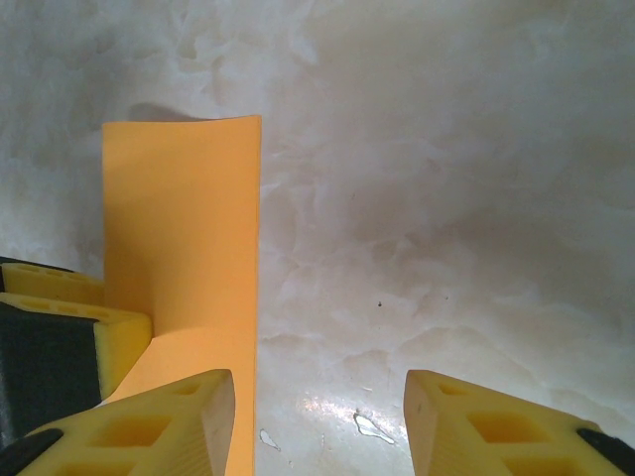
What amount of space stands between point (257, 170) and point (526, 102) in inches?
4.10

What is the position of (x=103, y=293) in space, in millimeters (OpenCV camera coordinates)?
(-119, 28, 216)

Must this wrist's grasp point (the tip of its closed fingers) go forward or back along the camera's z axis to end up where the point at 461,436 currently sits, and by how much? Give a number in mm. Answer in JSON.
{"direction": "back", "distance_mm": 32}

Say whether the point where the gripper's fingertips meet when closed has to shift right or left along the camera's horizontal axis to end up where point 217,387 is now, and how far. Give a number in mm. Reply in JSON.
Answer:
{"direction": "left", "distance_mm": 21}

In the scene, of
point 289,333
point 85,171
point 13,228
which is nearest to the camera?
point 289,333

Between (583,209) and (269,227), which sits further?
(269,227)

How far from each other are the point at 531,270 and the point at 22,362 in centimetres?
17.7

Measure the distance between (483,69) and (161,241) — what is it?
16.1 cm

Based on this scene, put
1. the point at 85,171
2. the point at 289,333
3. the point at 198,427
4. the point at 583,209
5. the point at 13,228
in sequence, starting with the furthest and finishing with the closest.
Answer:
the point at 13,228
the point at 85,171
the point at 289,333
the point at 583,209
the point at 198,427

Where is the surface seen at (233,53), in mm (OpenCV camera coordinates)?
(-38, -85, 174)

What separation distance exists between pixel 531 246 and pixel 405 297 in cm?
4.4

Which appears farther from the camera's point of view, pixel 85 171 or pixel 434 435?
pixel 85 171

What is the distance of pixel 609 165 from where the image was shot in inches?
4.17

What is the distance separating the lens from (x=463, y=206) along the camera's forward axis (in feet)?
0.414

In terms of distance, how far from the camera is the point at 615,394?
0.353 feet

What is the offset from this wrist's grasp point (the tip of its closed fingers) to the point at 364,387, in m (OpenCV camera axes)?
(0.017, 0.020, 0.054)

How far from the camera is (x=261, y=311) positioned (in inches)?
6.77

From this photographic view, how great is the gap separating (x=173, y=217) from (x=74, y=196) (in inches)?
3.95

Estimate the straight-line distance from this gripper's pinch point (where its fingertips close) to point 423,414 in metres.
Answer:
0.025

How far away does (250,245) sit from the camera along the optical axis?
0.173 meters

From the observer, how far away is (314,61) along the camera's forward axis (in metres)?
0.153

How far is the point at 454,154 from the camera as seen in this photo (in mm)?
127

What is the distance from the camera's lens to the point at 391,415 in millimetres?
142

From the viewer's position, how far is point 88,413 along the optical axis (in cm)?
7.0

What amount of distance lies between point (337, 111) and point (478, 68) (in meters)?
0.051

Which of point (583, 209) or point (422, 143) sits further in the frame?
point (422, 143)

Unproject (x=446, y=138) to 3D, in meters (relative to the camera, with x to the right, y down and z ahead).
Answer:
(0.043, -0.034, 0.128)
